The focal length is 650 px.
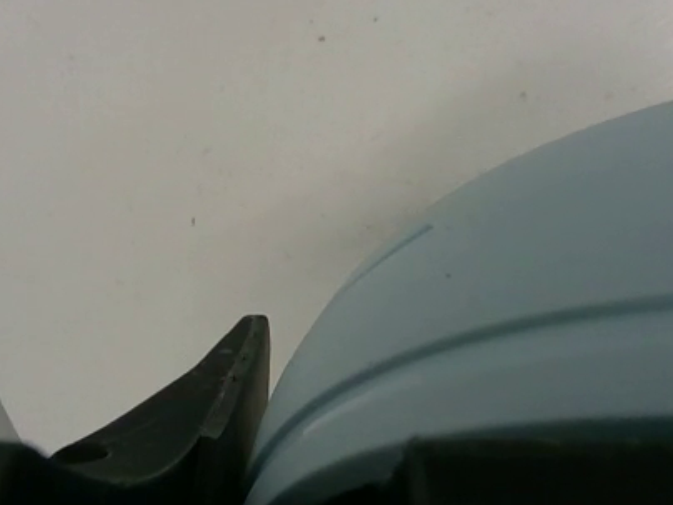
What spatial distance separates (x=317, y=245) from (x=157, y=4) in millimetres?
159

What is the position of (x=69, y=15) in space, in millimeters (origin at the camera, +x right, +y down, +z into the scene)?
(-159, -141, 380)

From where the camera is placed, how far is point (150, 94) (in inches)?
14.44

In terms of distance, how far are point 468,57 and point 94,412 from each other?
1.118 ft

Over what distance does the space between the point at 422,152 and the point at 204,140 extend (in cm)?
12.5

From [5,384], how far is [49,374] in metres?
0.05

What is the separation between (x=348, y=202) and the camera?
0.33 meters

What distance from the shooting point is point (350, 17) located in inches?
12.18

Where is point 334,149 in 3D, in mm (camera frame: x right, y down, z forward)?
(-2, -52, 328)

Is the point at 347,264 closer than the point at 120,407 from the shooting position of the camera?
Yes

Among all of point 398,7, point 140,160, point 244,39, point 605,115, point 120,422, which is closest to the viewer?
point 120,422

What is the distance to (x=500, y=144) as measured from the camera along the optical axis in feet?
0.96

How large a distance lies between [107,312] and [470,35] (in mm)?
282

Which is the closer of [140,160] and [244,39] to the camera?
[244,39]

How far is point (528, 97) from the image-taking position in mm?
284

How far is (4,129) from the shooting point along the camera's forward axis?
1.391 feet

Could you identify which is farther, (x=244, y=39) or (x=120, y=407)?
(x=120, y=407)

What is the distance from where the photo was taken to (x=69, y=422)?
18.13 inches

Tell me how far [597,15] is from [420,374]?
0.24 metres

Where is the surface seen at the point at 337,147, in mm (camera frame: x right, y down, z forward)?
(0, -53, 327)

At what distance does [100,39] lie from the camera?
37.4cm

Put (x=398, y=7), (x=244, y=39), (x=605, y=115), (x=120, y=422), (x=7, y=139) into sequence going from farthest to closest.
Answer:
(x=7, y=139), (x=244, y=39), (x=398, y=7), (x=605, y=115), (x=120, y=422)

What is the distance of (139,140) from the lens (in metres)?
0.38
